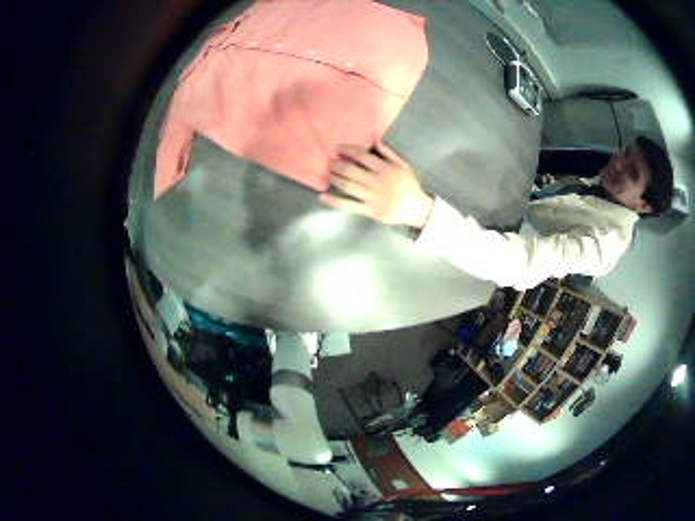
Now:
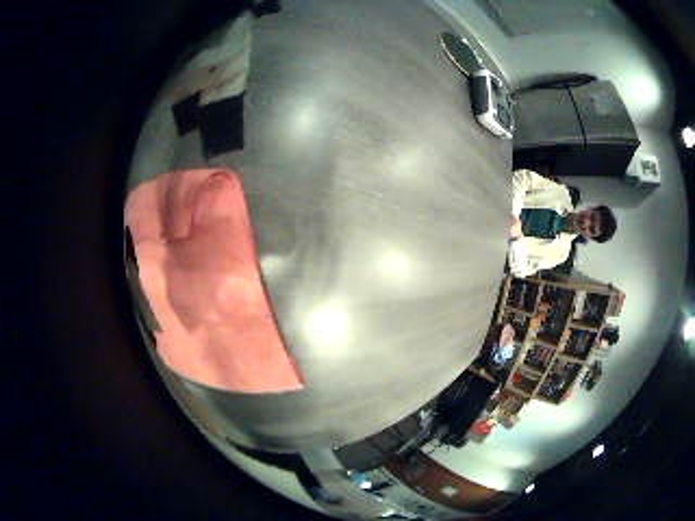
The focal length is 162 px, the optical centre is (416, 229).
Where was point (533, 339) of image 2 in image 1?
[537, 346]
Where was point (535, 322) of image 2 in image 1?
[544, 329]
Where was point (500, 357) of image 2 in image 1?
[501, 350]
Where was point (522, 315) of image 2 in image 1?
[533, 318]
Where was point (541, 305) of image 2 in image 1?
[555, 311]
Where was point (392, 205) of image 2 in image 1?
[441, 116]
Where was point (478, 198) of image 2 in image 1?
[502, 145]
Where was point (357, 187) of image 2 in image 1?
[424, 100]
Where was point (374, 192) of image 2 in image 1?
[432, 105]
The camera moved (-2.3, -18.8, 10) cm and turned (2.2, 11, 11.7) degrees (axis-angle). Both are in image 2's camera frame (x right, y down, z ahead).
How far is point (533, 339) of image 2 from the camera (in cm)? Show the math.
Same point in image 1: (537, 346)
Lens distortion: too large to triangulate
Depth by eye ≈ 131.2 cm
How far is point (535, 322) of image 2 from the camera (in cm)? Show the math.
Same point in image 1: (544, 329)
Lens distortion: too large to triangulate
Depth by eye ≈ 135.1 cm
